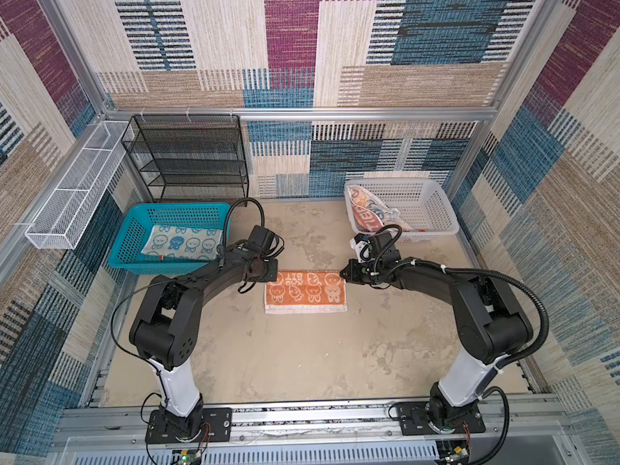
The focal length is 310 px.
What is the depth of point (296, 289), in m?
0.974
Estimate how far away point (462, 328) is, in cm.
52.1
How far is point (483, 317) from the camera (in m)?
0.493
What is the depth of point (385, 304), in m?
0.950
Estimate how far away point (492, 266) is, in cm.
102.5
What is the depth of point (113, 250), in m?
0.963
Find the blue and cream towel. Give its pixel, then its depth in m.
(170, 241), 1.088 m
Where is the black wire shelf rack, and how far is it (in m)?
(180, 158), 1.115 m
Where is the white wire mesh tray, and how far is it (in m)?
(90, 171), 0.830 m
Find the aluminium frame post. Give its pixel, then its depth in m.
(455, 188), 1.203 m
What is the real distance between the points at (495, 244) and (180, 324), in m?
0.987
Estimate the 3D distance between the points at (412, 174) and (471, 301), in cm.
78.6
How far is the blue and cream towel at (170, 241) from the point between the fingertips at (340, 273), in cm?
59.8
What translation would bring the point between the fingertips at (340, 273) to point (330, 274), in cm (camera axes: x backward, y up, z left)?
-0.1, -0.3, 3.2
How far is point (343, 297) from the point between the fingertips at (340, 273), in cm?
7.2
